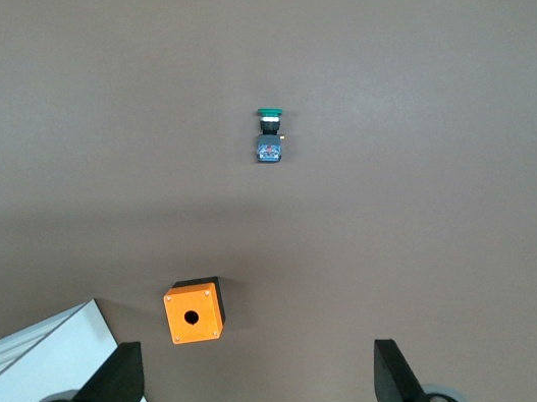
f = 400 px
Prompt: Is 70 cm more than the distance from the fingertips to the orange box near 193,303?
Response: Yes

